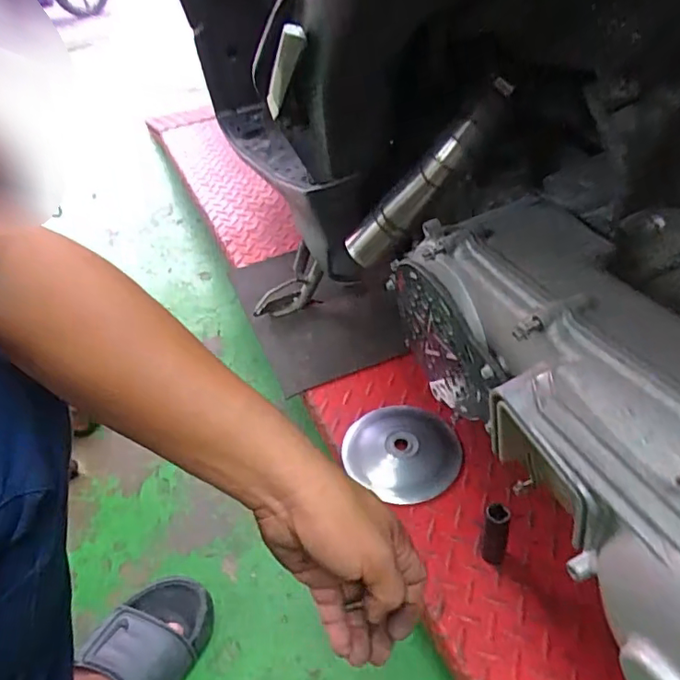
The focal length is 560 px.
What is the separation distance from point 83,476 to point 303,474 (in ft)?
2.044

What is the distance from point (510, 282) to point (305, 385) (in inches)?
16.59

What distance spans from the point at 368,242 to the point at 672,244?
0.261 m

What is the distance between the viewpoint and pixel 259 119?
97.8cm

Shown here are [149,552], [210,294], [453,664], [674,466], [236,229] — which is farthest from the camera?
[210,294]

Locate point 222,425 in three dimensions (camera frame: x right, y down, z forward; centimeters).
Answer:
(-7.2, 5.2, 33.8)

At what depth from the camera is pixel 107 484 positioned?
0.829 m

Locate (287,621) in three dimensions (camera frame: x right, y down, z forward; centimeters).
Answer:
(-6.3, 33.7, 66.5)

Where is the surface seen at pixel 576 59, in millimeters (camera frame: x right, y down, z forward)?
(186, -220, 436)

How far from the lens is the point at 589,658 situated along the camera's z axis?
18.82 inches

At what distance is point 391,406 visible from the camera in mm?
698

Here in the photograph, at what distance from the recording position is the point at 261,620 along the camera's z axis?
2.186 feet

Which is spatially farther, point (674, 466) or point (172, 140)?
point (172, 140)

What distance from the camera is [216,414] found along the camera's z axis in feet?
1.102

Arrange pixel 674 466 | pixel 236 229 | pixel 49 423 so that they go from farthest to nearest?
pixel 236 229 → pixel 49 423 → pixel 674 466

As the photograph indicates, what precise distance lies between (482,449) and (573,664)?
0.740 ft

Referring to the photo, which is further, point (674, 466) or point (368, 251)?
point (368, 251)

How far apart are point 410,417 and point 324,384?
12.8 centimetres

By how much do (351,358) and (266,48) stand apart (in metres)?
0.414

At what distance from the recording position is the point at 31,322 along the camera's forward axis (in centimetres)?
32.1

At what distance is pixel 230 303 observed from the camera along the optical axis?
1.146m

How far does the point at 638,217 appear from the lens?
448mm

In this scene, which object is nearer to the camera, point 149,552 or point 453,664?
point 453,664
